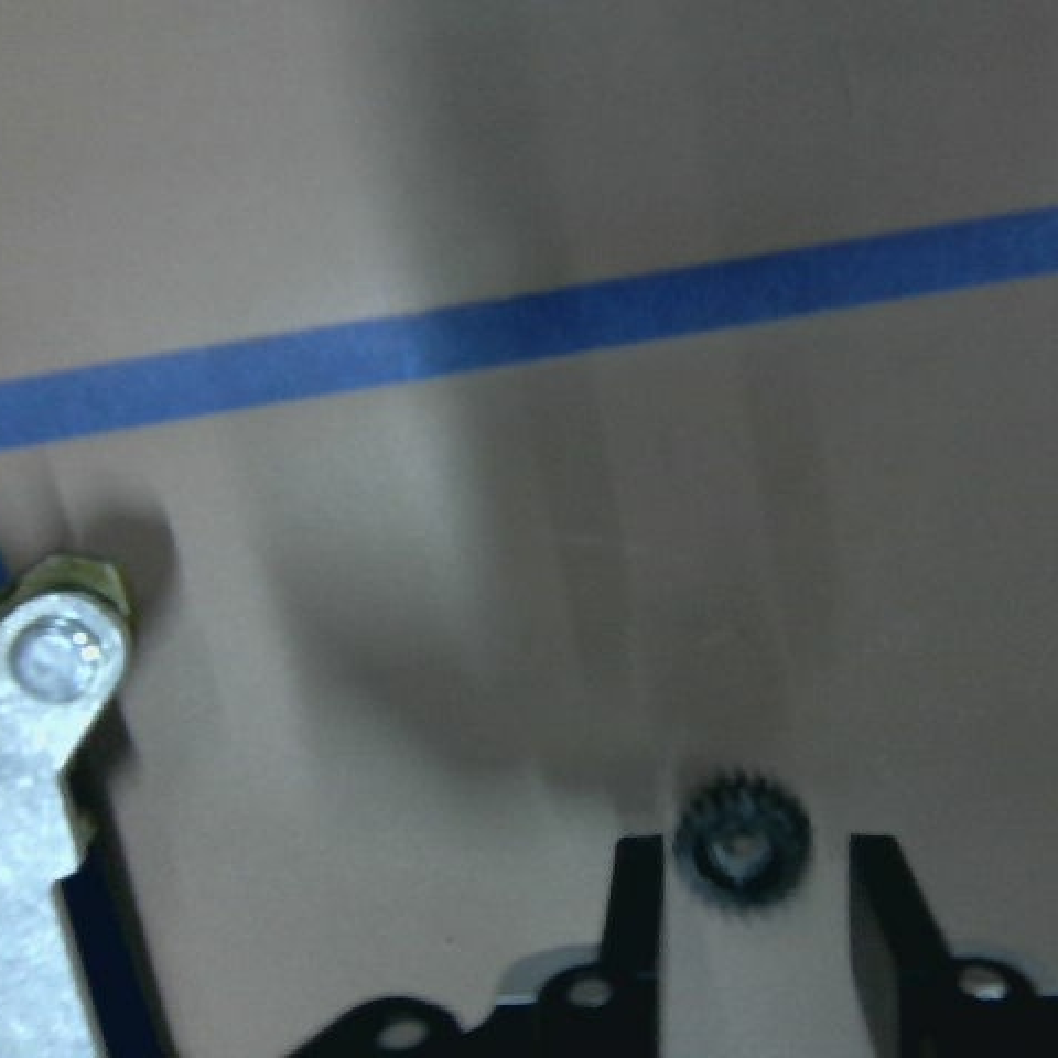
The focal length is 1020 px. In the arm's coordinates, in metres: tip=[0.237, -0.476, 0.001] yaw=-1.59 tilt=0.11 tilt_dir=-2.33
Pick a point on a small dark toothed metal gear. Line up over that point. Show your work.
Small dark toothed metal gear: pixel (743, 832)
Spot straight below the gripper: (748, 866)
Gap right in the image: about -0.001 m
Gap up in the image: about 0.006 m
Image right, in the arm's axes = (cos(yaw), sin(yaw)) = (cos(-1.59), sin(-1.59)) = (-0.019, -1.000)
Image up, in the arm's axes = (-sin(yaw), cos(yaw)) = (1.000, -0.019)
Move = gap right * image right + gap up * image up = -0.001 * (-0.019, -1.000) + 0.006 * (1.000, -0.019) = (0.006, 0.001) m
Target = tip + move = (0.237, -0.476) + (0.006, 0.001) = (0.243, -0.475) m
Length of the move = sqrt(0.006^2 + 0.001^2) = 0.006 m
Lined up to begin with (within 0.02 m)? 0.006 < 0.02, so yes
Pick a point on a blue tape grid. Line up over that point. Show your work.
Blue tape grid: pixel (254, 373)
Spot straight below the gripper: (748, 866)
Gap right in the image: about -0.071 m
Gap up in the image: about 0.083 m
Image right, in the arm's axes = (cos(yaw), sin(yaw)) = (cos(-1.59), sin(-1.59)) = (-0.019, -1.000)
Image up, in the arm's axes = (-sin(yaw), cos(yaw)) = (1.000, -0.019)
Move = gap right * image right + gap up * image up = -0.071 * (-0.019, -1.000) + 0.083 * (1.000, -0.019) = (0.084, 0.069) m
Target = tip + move = (0.237, -0.476) + (0.084, 0.069) = (0.321, -0.407) m
Length of the move = sqrt(0.084^2 + 0.069^2) = 0.109 m
Lined up to begin with (within 0.02 m)? 0.109 >= 0.02, so no
